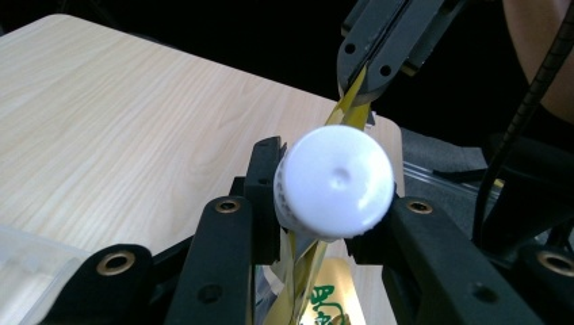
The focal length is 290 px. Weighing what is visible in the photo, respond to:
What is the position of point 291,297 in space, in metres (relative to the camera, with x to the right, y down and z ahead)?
(0.003, 0.055, 0.119)

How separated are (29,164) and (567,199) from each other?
2.017ft

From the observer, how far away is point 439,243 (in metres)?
0.06

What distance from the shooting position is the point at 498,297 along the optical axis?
49 mm

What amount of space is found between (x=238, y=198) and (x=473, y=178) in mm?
1521

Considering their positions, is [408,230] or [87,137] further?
[87,137]

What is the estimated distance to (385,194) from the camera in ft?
0.23

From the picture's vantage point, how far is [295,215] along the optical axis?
0.07 metres

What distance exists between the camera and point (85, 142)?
326mm

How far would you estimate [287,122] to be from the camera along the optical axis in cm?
42.2

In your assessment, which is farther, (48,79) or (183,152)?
(48,79)

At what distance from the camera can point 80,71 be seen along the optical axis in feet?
1.31

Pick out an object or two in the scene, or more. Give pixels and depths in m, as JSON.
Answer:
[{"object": "white cap", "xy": [335, 183], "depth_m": 0.071}]

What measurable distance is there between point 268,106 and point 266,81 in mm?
61

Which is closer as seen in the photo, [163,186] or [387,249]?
[387,249]

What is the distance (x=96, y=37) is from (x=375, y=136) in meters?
0.46

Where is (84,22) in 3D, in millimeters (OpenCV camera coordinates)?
(-330, -229, 478)

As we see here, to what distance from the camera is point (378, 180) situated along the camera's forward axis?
7.2 cm
